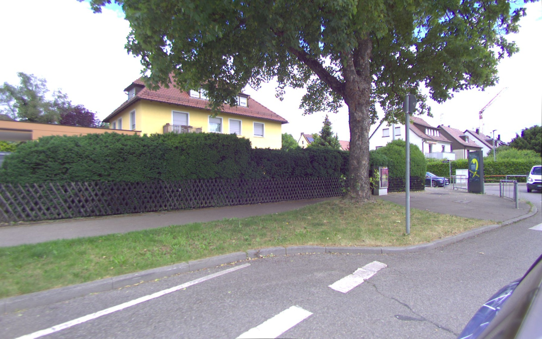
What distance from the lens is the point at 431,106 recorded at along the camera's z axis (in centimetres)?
1240

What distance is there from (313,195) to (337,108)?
461cm

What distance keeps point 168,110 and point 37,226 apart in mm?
17537

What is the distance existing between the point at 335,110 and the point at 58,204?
11750 mm

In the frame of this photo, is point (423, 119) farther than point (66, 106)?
Yes

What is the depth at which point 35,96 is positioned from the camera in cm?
2840

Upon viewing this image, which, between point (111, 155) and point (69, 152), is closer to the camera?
point (69, 152)

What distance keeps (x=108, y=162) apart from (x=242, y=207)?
4162 mm

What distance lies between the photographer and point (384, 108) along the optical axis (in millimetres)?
13947

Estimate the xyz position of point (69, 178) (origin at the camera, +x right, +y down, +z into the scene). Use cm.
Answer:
(-505, 31, 713)

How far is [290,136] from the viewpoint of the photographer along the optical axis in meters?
62.2

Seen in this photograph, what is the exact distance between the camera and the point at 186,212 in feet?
26.9

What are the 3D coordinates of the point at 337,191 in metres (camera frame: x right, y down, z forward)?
(3.27, 1.13, 13.05)

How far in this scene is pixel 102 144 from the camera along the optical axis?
25.2 ft

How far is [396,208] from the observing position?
845 cm

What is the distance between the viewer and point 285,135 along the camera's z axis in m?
62.1

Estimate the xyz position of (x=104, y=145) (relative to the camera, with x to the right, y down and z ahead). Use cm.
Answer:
(-445, -55, 767)

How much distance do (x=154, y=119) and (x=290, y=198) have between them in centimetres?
1513

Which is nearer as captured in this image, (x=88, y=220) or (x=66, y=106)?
(x=88, y=220)

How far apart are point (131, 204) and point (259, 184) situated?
4443 mm

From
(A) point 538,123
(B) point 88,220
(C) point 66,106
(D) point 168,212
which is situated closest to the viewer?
(B) point 88,220

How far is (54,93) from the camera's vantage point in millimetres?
30161

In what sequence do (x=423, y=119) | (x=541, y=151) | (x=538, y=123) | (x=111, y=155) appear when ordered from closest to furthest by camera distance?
(x=111, y=155) < (x=541, y=151) < (x=538, y=123) < (x=423, y=119)
